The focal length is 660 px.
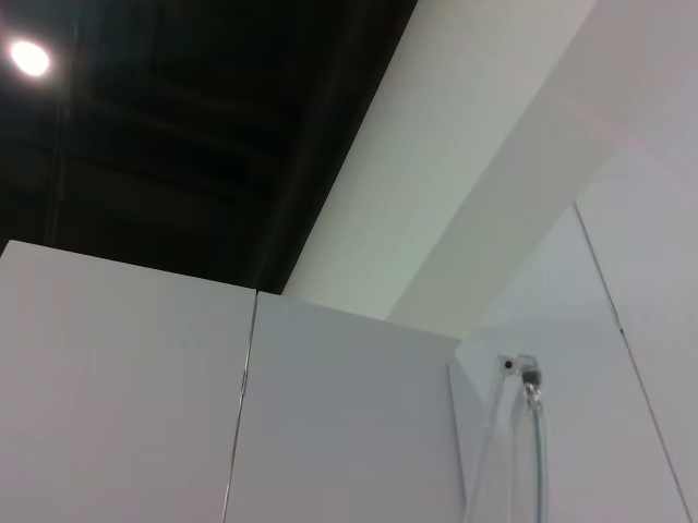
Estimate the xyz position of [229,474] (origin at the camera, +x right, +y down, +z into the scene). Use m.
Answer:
(-0.171, 0.286, 0.897)

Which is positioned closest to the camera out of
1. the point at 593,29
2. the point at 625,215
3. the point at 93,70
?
the point at 625,215

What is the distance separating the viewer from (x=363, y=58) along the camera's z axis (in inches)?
99.30

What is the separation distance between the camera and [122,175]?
124.54 inches

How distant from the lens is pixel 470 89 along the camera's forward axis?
1748 mm

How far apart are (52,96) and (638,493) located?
2885 mm

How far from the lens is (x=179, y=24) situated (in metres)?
2.607

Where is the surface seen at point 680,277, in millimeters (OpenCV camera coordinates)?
(338, 15, 697)

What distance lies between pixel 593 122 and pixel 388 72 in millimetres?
1452

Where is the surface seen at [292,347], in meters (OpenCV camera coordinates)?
(-0.102, 0.136, 1.065)

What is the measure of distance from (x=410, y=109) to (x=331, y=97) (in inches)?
23.12

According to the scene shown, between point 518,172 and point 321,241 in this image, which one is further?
point 321,241

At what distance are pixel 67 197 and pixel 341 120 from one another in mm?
1477

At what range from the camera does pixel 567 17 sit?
136.9 cm

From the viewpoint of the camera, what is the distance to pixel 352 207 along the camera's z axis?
257.1cm

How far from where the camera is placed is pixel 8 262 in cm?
97.8

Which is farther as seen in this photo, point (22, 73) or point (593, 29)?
point (22, 73)

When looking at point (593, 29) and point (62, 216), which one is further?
point (62, 216)

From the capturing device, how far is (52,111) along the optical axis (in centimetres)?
293.1

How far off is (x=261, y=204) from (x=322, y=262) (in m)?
0.583

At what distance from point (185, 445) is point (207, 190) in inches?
95.62

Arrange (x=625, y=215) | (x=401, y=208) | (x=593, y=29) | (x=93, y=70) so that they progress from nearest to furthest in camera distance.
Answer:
(x=625, y=215) < (x=593, y=29) < (x=401, y=208) < (x=93, y=70)

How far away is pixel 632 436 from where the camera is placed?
2.303 ft
